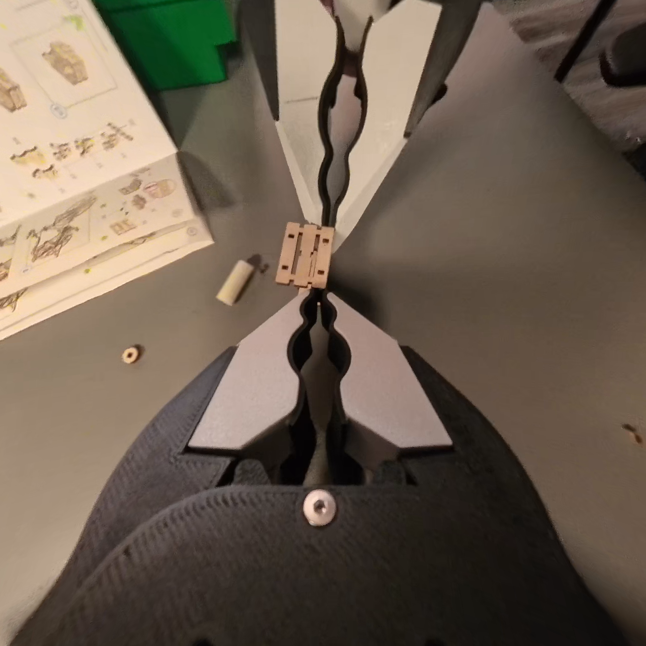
Q1. What depth would a depth sensor at the camera report for the spot at pixel (278, 342)? Use centimeters.
A1. 9.7 cm

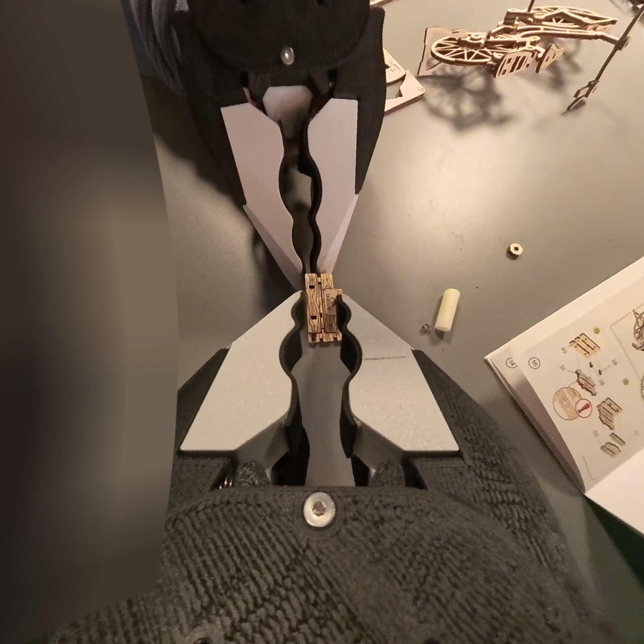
Q2. What depth would a depth sensor at the camera report for the wheeled wooden model @ (488, 45)? Use centimeters.
A2. 22.1 cm

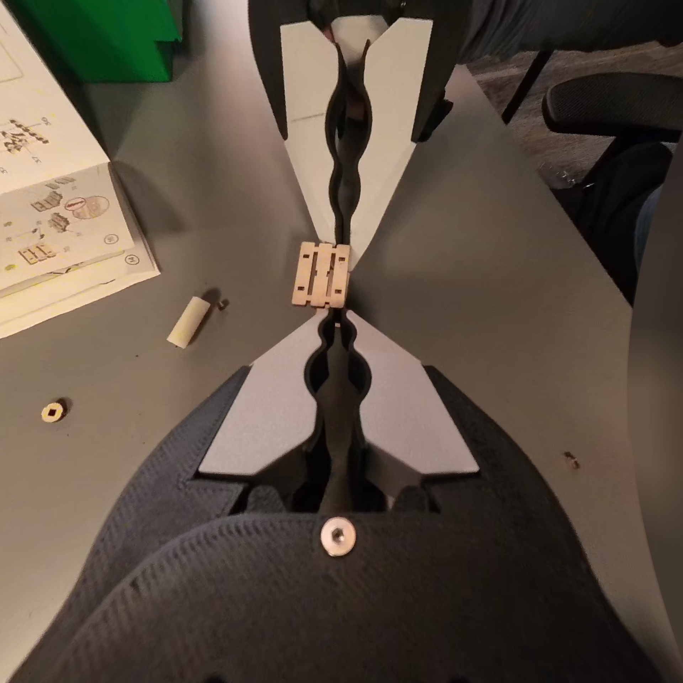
Q3. What depth would a depth sensor at the camera report for the green box @ (103, 37)? Use centimeters.
A3. 17.5 cm

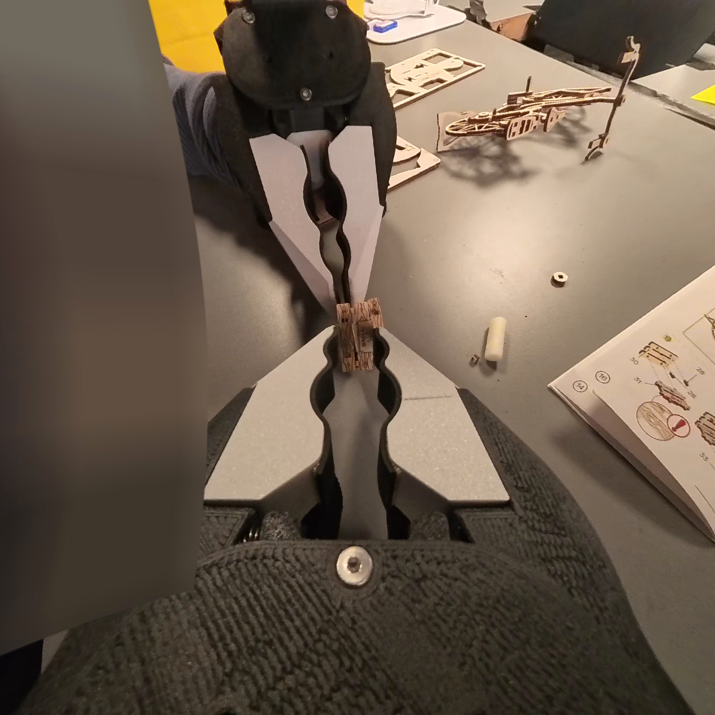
Q4. What depth would a depth sensor at the camera report for the spot at pixel (221, 321)? Use centimeters.
A4. 20.6 cm

